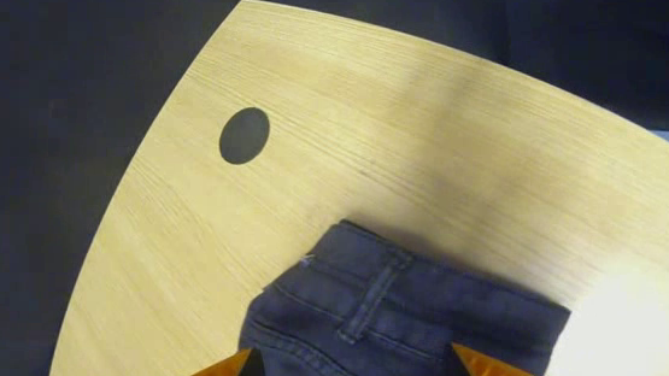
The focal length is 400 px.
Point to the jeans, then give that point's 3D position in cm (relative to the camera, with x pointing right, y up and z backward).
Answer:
[361, 354], at (1.4, -9.9, -18.4)

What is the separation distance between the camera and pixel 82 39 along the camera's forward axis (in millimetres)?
233

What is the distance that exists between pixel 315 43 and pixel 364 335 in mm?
267

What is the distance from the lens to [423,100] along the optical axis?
0.839 ft

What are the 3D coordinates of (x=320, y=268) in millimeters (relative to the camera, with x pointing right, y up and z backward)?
(-8, -53, -218)

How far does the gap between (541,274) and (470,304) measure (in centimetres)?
4.7

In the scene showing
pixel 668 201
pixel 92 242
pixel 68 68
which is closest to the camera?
pixel 668 201

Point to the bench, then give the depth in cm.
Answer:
(529, 150), 21.4 cm

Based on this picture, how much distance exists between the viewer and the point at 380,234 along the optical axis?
23.8 centimetres

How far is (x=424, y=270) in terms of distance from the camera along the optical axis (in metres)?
0.200

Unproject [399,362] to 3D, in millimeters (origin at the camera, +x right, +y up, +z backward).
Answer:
(34, -102, -179)

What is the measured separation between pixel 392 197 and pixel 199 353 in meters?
0.203

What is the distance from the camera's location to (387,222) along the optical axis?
23.9cm

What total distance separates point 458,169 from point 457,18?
1.464 ft

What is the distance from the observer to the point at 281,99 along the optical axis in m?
0.311

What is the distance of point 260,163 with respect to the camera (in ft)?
0.976

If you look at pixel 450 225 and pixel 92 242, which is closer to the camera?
pixel 450 225

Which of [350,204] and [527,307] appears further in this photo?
[350,204]

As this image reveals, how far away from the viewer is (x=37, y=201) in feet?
0.895
